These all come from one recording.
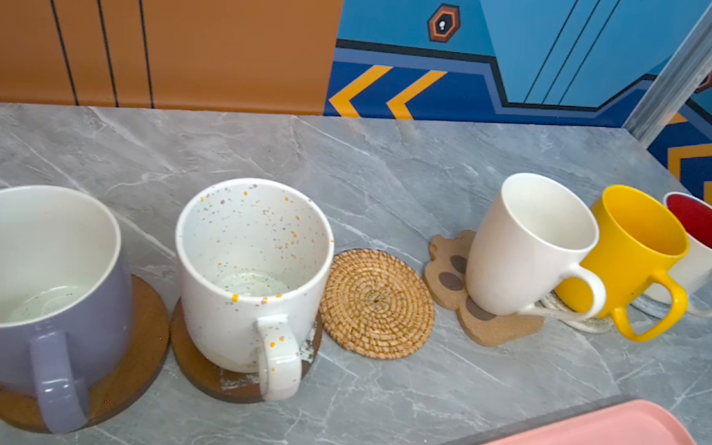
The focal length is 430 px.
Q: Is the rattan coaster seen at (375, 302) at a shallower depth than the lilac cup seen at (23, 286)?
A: no
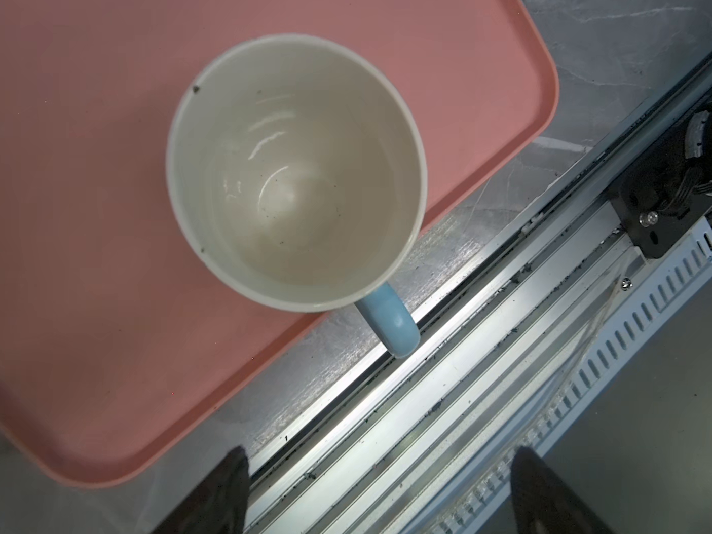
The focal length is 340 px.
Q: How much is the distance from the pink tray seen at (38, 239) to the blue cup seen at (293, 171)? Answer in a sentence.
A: distance from the pink tray seen at (38, 239) to the blue cup seen at (293, 171) is roughly 13.7cm
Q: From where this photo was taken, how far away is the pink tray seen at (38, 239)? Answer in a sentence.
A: The distance between the lens and the pink tray seen at (38, 239) is 19.4cm.
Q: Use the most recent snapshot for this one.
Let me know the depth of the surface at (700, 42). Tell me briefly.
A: The surface at (700, 42) is at a depth of 26.5cm.
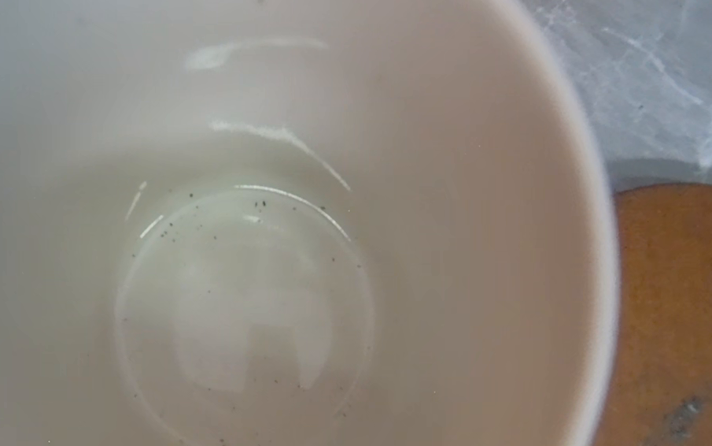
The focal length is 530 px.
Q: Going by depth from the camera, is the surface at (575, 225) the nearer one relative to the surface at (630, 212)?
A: yes
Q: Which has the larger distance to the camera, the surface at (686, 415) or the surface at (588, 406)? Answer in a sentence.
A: Comparing how far the surface at (686, 415) and the surface at (588, 406) are from the camera, the farther is the surface at (686, 415).
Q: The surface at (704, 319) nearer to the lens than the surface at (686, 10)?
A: yes
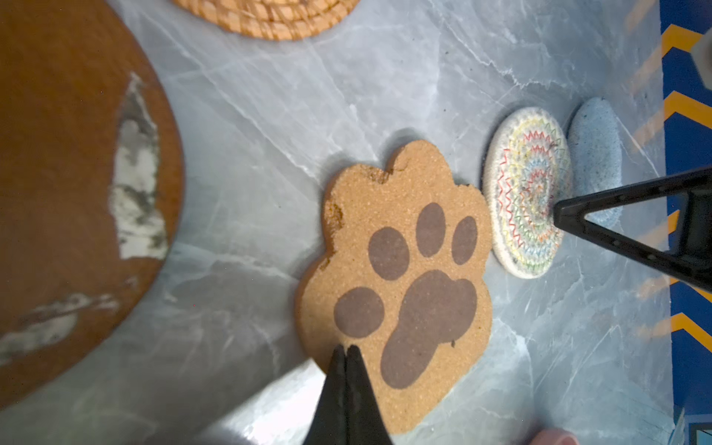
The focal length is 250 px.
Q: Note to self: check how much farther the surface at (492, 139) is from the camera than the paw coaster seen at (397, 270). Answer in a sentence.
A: Relative to the paw coaster seen at (397, 270), the surface at (492, 139) is further back by 3.7cm.
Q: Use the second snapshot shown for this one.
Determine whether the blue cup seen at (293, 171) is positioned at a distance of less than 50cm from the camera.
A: yes
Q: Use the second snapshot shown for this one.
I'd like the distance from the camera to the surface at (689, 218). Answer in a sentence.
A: The surface at (689, 218) has a depth from the camera of 25.9cm.
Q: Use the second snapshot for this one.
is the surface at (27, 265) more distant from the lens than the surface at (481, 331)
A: no
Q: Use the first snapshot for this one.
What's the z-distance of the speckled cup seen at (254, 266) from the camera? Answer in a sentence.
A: From where the picture was taken, the speckled cup seen at (254, 266) is about 33.2cm away.
